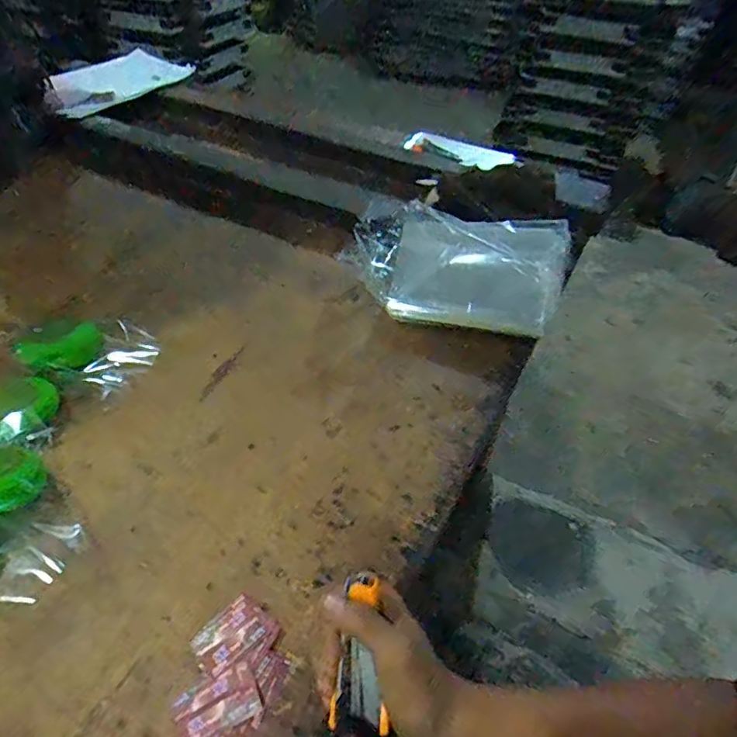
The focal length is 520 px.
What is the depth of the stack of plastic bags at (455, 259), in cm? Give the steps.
Opposite edges: (341, 255), (563, 282)
True size ≈ 28.9 cm
Size in pixels = sqrt((563 - 341)^2 + (282 - 255)^2) = 224 px
Depth = focal length * true size / size in pixels = 520 * 28.9 / 224 = 67.1 cm
